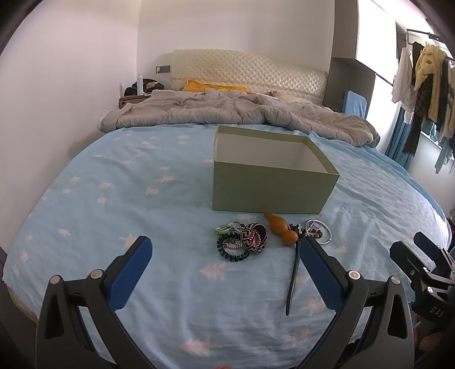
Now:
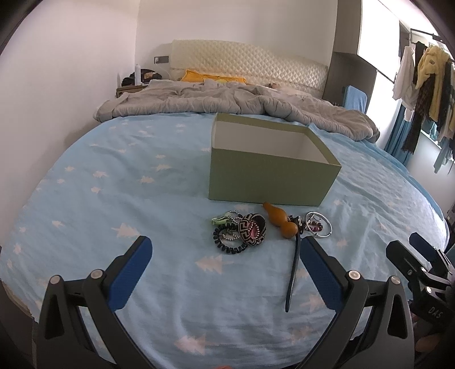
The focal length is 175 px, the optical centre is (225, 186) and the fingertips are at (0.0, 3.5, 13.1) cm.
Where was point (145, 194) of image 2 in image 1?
[150, 204]
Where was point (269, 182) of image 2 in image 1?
[269, 193]
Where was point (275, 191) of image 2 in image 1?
[275, 201]
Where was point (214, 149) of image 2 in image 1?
[216, 162]
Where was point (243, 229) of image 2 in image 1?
[245, 238]
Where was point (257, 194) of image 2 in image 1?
[258, 204]
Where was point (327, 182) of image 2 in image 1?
[326, 191]
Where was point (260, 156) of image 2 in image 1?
[260, 169]
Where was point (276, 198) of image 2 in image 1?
[277, 207]
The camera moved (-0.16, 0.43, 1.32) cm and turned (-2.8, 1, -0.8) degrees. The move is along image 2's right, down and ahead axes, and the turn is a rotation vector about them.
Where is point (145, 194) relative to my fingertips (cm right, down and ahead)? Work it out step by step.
In image 1: (150, 204)
Lens distortion: small
Without the rotation = (150, 204) rotated by (2.8, -1, 0.8) degrees = (146, 194)
Parallax in x = 146 - 145 = 1 px, too small to triangulate
Estimated depth ≈ 30.6 cm
Right of the camera ≈ -15.2 cm
Down from the camera ≈ 1.3 cm
From the fingertips = (right, down, depth) - fingertips = (-15.2, 1.3, 30.6) - (0.0, 3.5, 13.1) = (-15.2, -2.2, 17.5) cm
Would the fingertips close on that exact spot? no
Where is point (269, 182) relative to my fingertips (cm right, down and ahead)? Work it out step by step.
In image 1: (269, 193)
Lens distortion: small
Without the rotation = (269, 193) rotated by (2.8, -1, 0.8) degrees = (266, 185)
Parallax in x = 266 - 269 = -3 px, too small to triangulate
Estimated depth ≈ 28.8 cm
Right of the camera ≈ 7.3 cm
Down from the camera ≈ -0.8 cm
From the fingertips = (right, down, depth) - fingertips = (7.3, -0.8, 28.8) - (0.0, 3.5, 13.1) = (7.3, -4.3, 15.7) cm
Would the fingertips close on that exact spot? no
